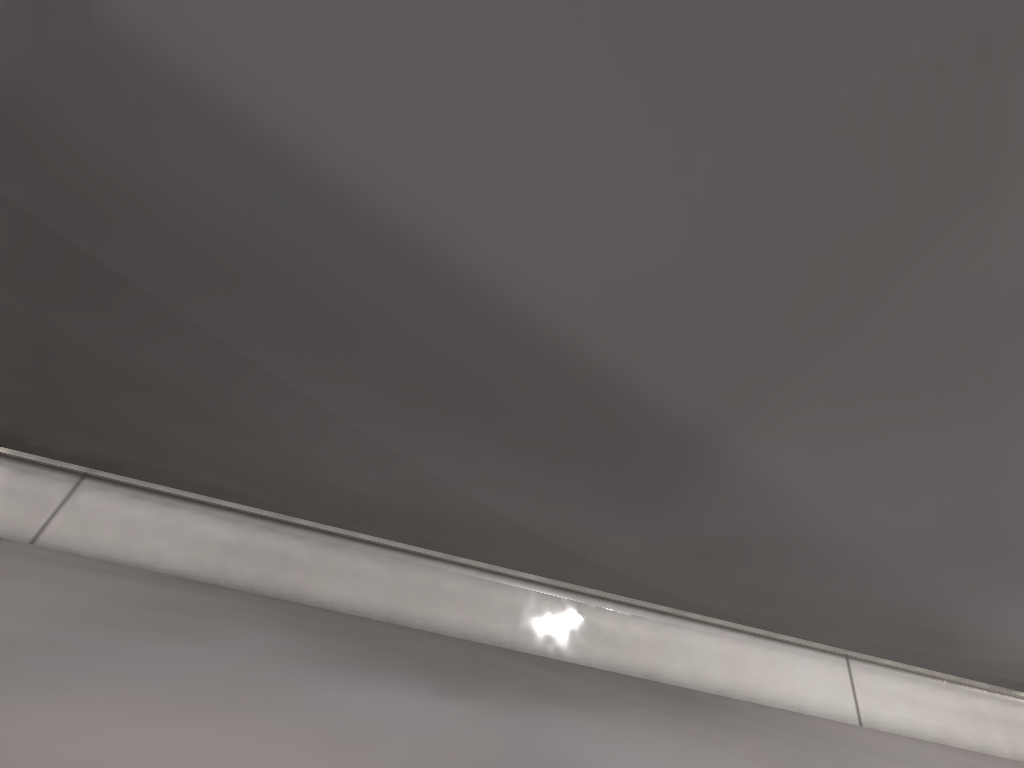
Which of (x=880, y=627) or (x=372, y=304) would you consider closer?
(x=372, y=304)

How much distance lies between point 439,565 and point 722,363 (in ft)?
3.26

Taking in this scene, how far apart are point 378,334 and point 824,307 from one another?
0.17m

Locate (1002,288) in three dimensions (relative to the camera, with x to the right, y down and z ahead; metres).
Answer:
(0.130, -0.025, 0.103)

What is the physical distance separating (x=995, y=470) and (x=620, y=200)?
0.726 ft

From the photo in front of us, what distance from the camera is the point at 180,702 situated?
18.0cm

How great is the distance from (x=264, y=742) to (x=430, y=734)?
9.1 centimetres

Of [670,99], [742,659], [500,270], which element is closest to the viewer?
[670,99]

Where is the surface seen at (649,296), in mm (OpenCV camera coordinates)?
(45, -29, 128)

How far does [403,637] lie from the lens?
0.66 meters

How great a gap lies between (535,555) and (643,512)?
38.0 cm

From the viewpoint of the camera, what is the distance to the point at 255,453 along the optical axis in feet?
1.39

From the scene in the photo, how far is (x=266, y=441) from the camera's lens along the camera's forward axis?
372 mm

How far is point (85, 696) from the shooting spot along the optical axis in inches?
6.47

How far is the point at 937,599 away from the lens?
390 mm

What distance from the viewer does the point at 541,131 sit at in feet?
0.30

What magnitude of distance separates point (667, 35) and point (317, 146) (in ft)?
0.29

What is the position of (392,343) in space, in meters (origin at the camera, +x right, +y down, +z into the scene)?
(-0.056, -0.019, 0.182)

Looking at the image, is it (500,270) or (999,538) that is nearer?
(500,270)

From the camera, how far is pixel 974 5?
0.06 m

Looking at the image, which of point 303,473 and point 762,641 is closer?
point 303,473

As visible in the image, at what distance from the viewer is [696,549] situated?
407 mm

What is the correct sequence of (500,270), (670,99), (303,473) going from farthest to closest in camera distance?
(303,473), (500,270), (670,99)
